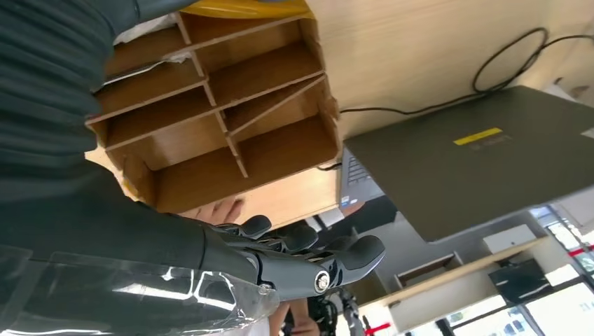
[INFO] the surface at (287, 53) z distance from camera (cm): 31.3
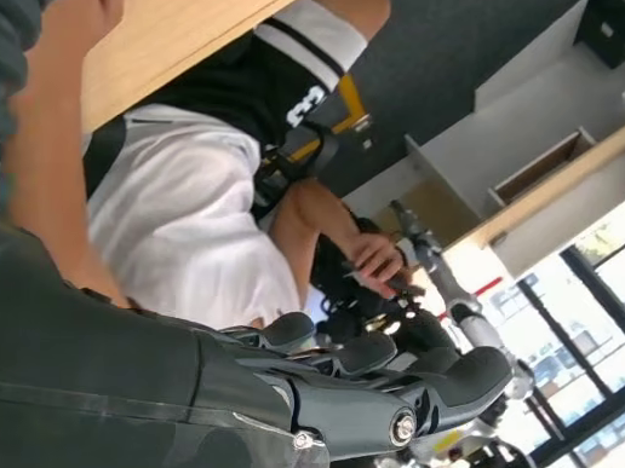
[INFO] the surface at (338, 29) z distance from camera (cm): 88.8
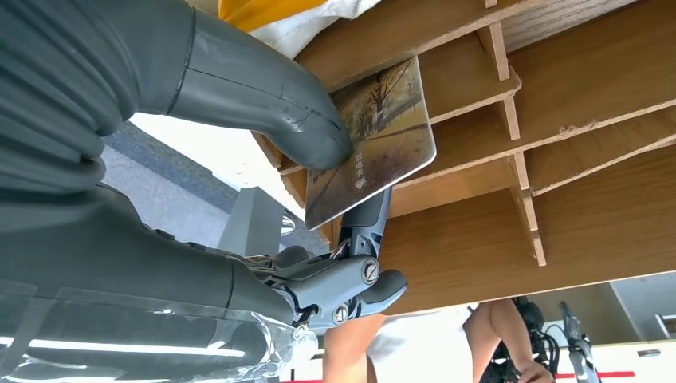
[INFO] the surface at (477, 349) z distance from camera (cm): 95.1
